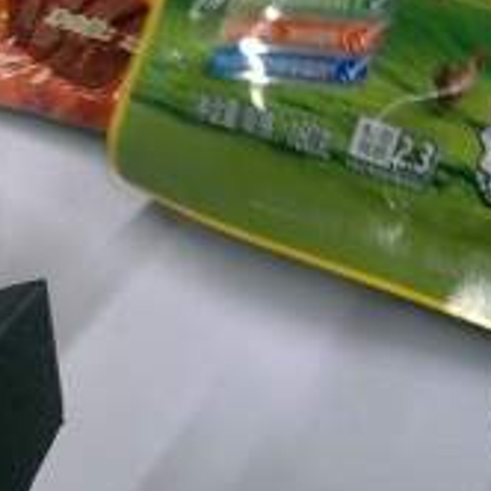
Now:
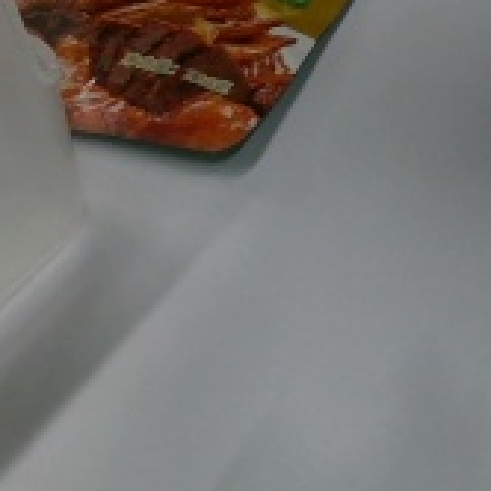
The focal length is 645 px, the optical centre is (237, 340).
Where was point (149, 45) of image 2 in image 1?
[80, 1]
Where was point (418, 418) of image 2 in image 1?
[382, 484]
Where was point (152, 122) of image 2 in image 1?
[81, 99]
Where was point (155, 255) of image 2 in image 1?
[81, 267]
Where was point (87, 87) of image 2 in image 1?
[4, 48]
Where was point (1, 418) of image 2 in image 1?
out of view
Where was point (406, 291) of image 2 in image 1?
[371, 324]
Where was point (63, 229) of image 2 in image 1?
out of view
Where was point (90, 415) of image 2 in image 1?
out of view
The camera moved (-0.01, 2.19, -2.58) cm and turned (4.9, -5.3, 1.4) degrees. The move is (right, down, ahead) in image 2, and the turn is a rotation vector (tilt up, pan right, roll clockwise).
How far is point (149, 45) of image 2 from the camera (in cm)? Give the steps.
Match in image 1: (80, 1)
Lens distortion: small
With the camera's turn undone = (80, 1) rotated by (-4.9, 5.3, -1.4) degrees = (140, 77)
Parallax in y = 77 - 45 = 32 px
Pixels from centre = 77 - 340 = -263 px
Depth = (focal length · move down - pixels from centre · move ahead) / parallax = (645 · 2.19 - (-263) · (-2.58)) / 32 = (1412.55 - 678.54) / 32 = 734.01 / 32 = 22.9 cm
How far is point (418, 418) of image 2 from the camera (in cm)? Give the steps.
Match in image 1: (382, 484)
Lens distortion: small
With the camera's turn undone = (382, 484) rotated by (-4.9, 5.3, -1.4) degrees = (455, 543)
Parallax in y = 543 - 418 = 125 px
Pixels from centre = 543 - 340 = 203 px
Depth = (focal length · move down - pixels from centre · move ahead) / parallax = (645 · 2.19 - 203 · (-2.58)) / 125 = (1412.55 - (-523.74)) / 125 = 1936.29 / 125 = 15.5 cm
